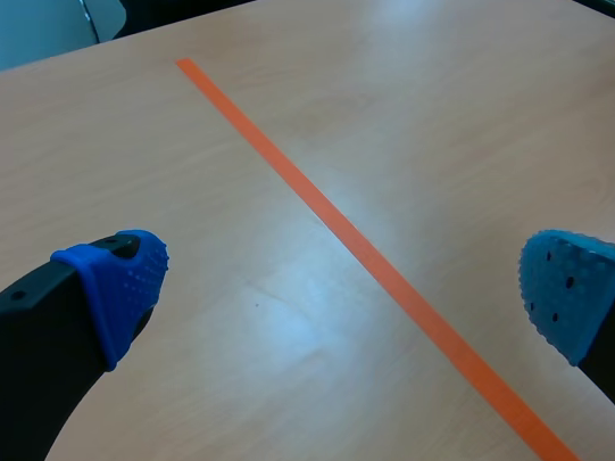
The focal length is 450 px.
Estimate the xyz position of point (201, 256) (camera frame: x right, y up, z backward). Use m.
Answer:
(-0.084, -0.021, -0.355)

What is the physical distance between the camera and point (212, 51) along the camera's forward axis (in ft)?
1.742

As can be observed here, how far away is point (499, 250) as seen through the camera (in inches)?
14.45

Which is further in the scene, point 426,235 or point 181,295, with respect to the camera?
point 426,235

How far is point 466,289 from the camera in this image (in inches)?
13.55

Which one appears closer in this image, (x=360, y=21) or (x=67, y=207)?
(x=67, y=207)

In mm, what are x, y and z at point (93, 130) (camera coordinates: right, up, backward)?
(-212, 99, -441)

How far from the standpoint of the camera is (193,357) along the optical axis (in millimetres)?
305

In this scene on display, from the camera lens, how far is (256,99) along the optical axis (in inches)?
18.81

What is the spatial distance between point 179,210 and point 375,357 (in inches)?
8.01

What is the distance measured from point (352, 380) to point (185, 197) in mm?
210

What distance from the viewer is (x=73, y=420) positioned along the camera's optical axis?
27.6 centimetres

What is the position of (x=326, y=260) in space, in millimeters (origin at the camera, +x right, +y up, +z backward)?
(15, -24, -357)

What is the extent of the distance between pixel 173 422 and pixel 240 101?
0.323m

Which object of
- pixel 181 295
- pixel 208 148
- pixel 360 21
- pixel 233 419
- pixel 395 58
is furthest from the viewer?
pixel 360 21

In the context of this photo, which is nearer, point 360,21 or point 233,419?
point 233,419

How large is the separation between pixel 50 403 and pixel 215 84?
46.0 cm

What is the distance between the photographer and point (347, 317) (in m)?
0.327

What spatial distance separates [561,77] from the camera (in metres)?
0.518

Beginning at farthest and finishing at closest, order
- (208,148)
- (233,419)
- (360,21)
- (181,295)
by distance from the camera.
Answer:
(360,21), (208,148), (181,295), (233,419)

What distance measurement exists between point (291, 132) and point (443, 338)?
0.245m

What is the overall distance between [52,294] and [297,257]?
284mm

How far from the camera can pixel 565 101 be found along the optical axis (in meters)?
0.491
